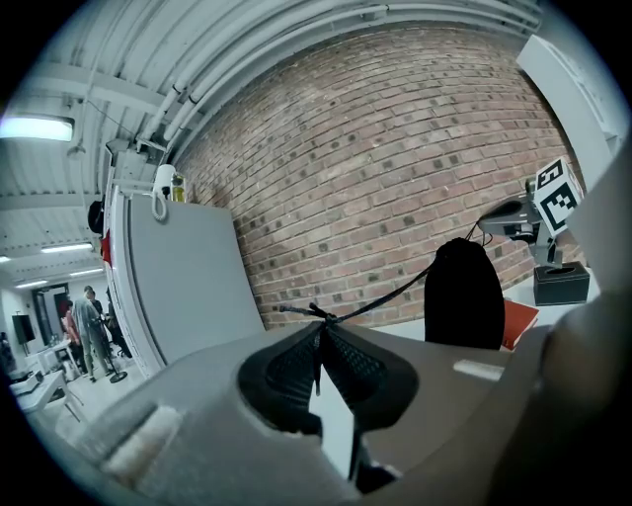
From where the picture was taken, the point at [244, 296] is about 66.6 centimeters away.
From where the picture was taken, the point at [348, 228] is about 58.9 centimeters away.
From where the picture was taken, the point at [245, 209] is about 76.3 centimeters away.
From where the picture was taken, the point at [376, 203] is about 54.0 centimeters away.
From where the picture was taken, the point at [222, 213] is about 65.8 centimeters away.
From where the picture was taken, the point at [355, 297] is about 61.1 centimeters away.
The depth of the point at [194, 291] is 44.4 centimeters.
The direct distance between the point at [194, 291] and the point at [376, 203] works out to 76.6 centimeters.
